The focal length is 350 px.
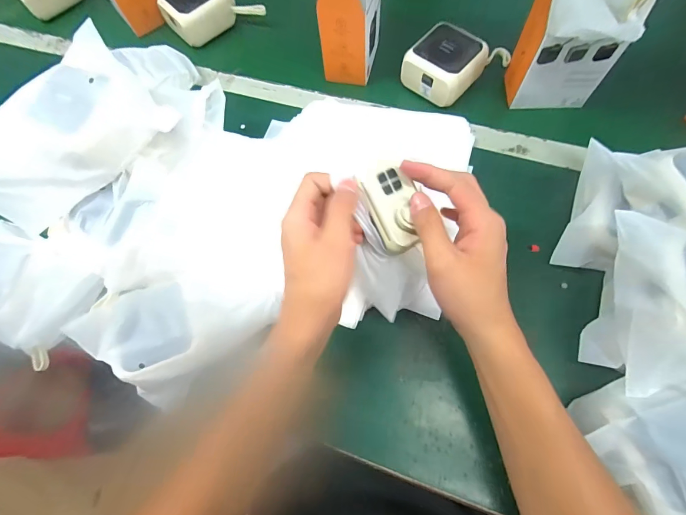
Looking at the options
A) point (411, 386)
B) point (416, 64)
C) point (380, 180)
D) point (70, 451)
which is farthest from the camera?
point (70, 451)

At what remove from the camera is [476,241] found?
268mm

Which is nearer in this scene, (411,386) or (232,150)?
(411,386)

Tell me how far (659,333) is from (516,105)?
1.130ft

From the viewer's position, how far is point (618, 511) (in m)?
0.251

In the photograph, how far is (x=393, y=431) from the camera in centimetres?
35.0

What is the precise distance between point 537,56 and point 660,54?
382 mm

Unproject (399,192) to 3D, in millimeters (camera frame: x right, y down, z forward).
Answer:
(51, -58, 312)

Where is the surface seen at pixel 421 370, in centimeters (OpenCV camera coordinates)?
(8.3, 12.0, 36.6)

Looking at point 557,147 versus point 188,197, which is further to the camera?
point 557,147

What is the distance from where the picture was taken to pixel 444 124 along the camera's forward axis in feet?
1.553

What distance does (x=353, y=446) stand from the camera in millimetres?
346

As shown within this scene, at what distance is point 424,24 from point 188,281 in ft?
1.654

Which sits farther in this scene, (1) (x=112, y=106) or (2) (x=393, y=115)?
(2) (x=393, y=115)

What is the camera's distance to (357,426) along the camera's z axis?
35.3cm

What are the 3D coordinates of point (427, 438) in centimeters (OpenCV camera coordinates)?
(8.4, 18.0, 34.3)

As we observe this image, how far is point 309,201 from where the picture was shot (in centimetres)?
28.9

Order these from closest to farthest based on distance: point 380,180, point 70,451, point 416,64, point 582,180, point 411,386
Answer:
point 380,180 → point 411,386 → point 582,180 → point 416,64 → point 70,451

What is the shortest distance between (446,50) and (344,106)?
15.4 centimetres

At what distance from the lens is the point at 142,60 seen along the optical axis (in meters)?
0.488

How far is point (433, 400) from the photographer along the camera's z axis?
35.5 centimetres

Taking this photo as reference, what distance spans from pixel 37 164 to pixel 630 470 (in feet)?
1.896
